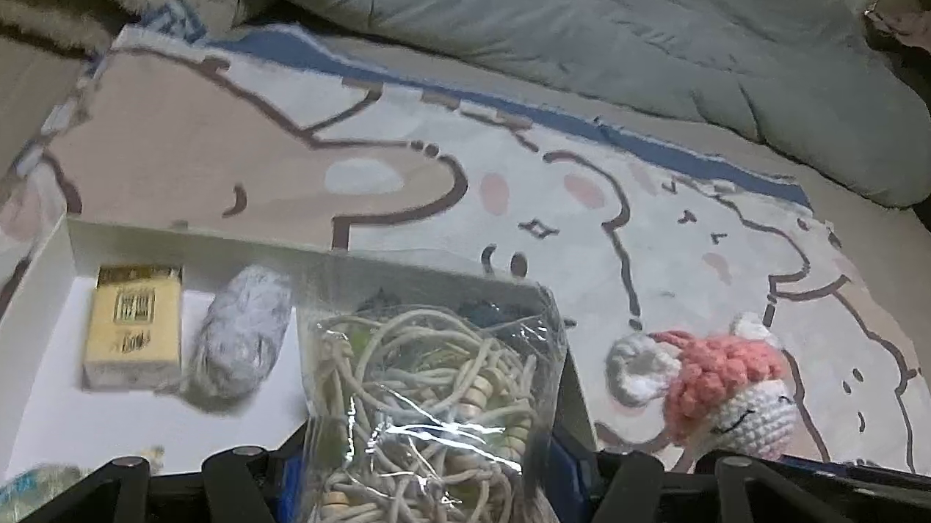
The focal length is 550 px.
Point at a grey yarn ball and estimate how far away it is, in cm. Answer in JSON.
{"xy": [237, 340], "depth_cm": 26.4}
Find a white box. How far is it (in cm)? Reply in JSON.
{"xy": [61, 263], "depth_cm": 27.5}
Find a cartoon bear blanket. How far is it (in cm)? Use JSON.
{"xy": [692, 234], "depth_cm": 54.3}
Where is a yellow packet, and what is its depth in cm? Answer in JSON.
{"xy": [134, 326], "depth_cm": 26.5}
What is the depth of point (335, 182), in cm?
43.0
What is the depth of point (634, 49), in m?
0.717
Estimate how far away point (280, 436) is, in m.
0.279
